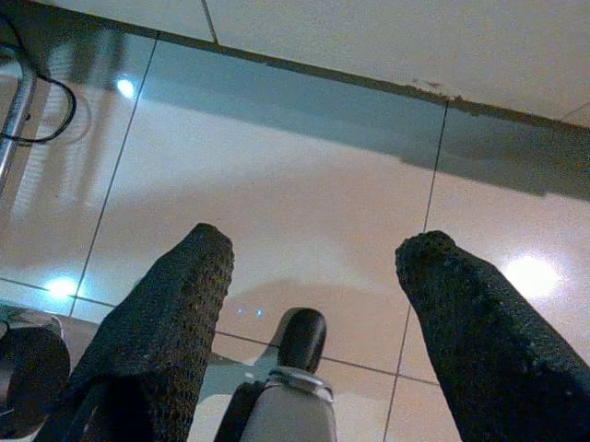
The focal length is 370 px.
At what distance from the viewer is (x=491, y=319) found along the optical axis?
6.6 centimetres

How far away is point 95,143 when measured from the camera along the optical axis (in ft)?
2.25

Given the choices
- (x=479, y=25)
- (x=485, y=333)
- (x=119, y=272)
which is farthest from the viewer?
(x=119, y=272)

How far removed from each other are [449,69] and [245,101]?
1.162 feet

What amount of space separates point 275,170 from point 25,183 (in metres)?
0.46

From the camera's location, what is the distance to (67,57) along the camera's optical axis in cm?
70.8

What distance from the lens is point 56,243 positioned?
660 mm

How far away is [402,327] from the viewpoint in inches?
25.20

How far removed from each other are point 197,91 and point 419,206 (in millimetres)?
465

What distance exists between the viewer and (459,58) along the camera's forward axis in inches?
20.61

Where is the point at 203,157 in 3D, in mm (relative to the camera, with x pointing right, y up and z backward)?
(-167, 107, -685)

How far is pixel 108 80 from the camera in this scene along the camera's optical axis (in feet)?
2.31

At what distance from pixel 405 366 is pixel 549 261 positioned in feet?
1.05

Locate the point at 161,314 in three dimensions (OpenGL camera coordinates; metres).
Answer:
(-0.023, -0.017, -0.065)

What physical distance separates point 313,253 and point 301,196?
10.5 cm

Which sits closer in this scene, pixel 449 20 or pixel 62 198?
pixel 449 20

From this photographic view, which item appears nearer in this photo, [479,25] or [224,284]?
[224,284]

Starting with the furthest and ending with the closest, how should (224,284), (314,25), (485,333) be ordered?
(314,25)
(224,284)
(485,333)

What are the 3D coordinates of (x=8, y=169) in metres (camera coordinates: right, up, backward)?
(-0.513, 0.083, -0.666)

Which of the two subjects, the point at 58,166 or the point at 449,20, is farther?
the point at 58,166

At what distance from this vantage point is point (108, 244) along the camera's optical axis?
2.168ft

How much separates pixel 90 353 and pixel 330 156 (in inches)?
25.36

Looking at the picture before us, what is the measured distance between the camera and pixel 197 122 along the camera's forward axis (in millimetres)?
693
